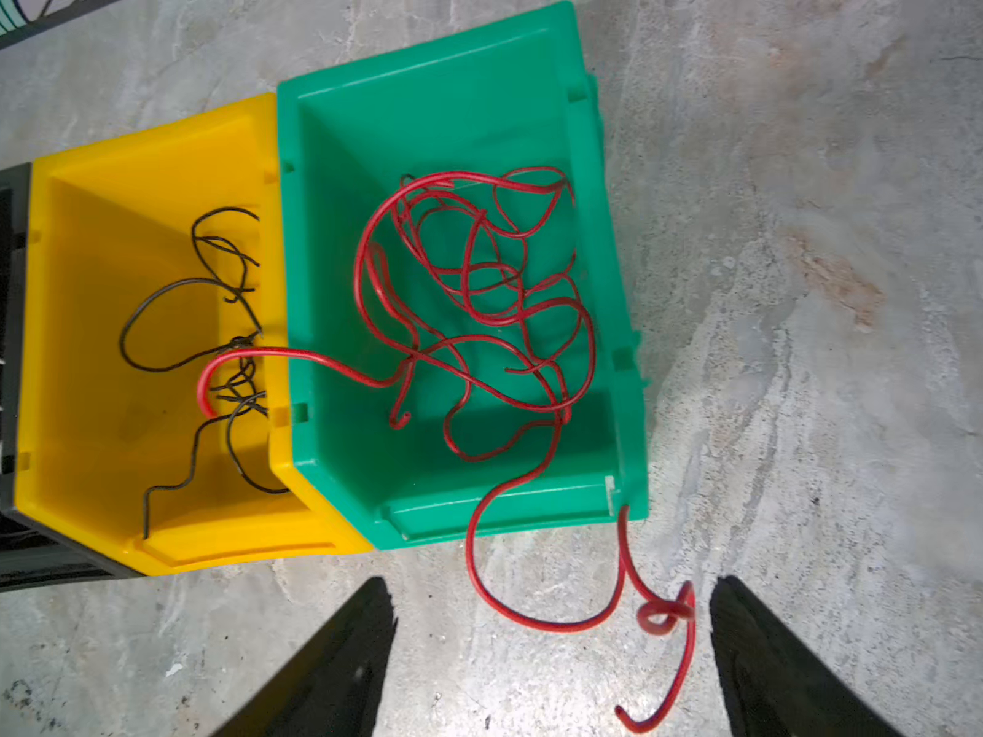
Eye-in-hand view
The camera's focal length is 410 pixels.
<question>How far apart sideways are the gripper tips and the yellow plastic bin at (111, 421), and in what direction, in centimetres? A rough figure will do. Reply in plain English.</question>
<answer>The lateral move that lines the hand up with the yellow plastic bin at (111, 421) is 20 cm to the left.</answer>
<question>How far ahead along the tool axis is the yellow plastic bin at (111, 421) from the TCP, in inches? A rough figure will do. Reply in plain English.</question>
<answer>Measured along the approach axis, the fingertips are short of the yellow plastic bin at (111, 421) by 4 in.</answer>
